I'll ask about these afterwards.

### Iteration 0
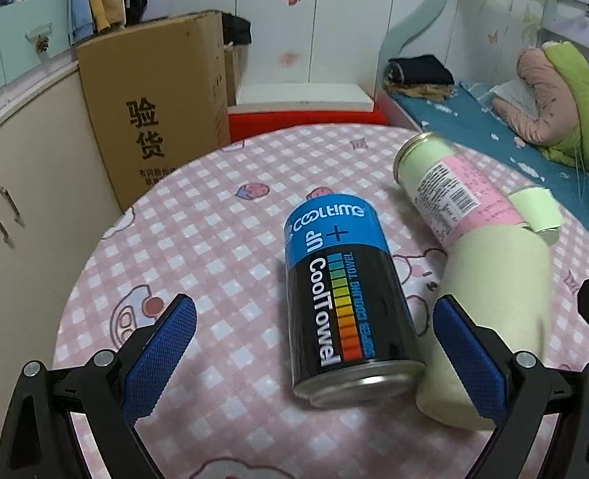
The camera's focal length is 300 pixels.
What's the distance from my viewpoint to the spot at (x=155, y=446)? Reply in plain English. Its depth is about 13.1 centimetres.
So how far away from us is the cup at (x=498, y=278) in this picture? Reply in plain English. I'd say 12.9 centimetres.
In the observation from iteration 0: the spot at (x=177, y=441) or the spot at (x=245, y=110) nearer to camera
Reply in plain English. The spot at (x=177, y=441).

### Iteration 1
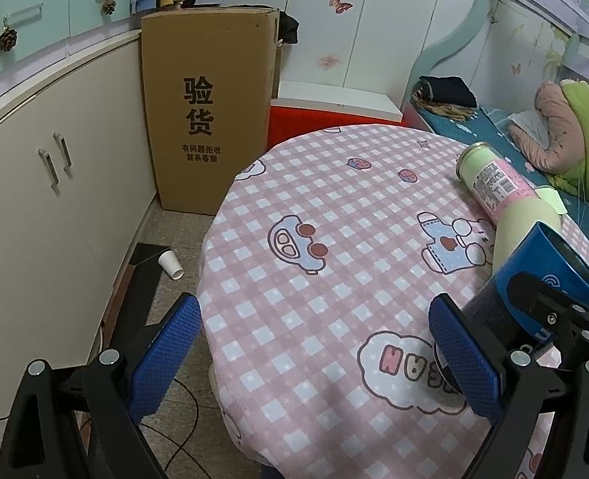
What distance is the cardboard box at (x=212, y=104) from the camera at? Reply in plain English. That's 93.1 centimetres.
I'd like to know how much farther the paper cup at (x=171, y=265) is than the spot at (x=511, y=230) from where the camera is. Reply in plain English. About 82.1 centimetres further away.
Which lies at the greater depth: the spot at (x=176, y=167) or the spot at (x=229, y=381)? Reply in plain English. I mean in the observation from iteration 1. The spot at (x=176, y=167) is further away.
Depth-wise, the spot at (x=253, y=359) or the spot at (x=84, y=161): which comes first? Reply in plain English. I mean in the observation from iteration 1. the spot at (x=253, y=359)

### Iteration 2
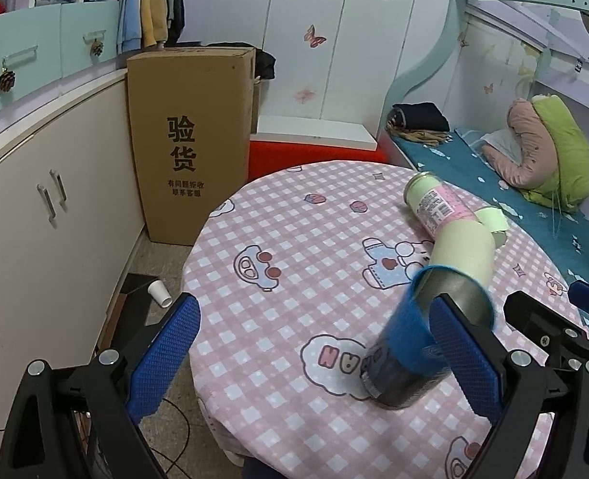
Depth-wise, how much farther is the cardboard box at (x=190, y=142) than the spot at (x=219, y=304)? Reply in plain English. The cardboard box at (x=190, y=142) is farther by 73.8 centimetres.

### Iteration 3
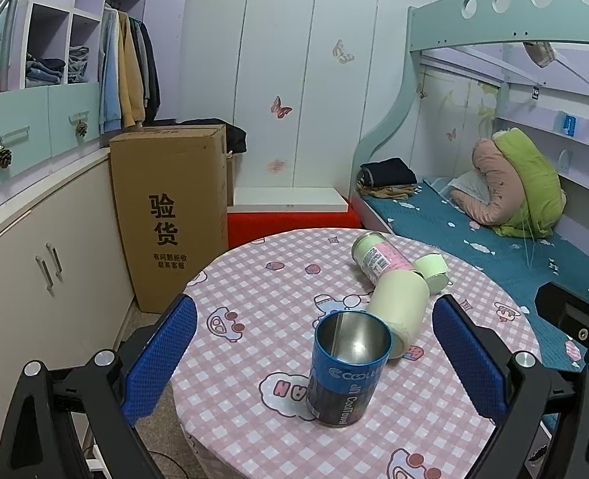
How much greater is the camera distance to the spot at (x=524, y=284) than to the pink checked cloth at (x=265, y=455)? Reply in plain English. I'd say 71.8 centimetres.
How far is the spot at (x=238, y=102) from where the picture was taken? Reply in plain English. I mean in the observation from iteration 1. It's 93.0 centimetres away.
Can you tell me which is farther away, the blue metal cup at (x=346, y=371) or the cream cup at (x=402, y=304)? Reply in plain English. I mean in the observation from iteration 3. The cream cup is the farther one.
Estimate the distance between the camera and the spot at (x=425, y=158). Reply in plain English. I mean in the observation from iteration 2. Roughly 137.0 centimetres.
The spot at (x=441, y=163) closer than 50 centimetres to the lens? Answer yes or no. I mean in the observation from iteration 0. Yes
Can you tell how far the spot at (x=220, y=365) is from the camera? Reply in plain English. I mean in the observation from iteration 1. Its depth is about 18.4 centimetres.
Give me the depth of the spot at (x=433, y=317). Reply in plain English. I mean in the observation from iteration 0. Maybe 10.9 centimetres.
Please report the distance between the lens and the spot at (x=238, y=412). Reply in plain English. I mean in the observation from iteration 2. About 20.8 centimetres from the camera.
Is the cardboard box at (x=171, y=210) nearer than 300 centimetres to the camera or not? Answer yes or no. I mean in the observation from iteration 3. Yes
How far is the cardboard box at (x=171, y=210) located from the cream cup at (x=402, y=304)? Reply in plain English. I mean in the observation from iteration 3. About 101.6 centimetres apart.
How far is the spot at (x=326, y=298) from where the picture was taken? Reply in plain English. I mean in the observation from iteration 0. Close to 13.8 centimetres.
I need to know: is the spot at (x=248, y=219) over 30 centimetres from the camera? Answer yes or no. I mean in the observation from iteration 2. Yes
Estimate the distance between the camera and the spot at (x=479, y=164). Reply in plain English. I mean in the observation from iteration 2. Somewhere near 144.6 centimetres.
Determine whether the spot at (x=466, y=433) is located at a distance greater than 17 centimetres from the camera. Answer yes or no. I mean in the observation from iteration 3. Yes
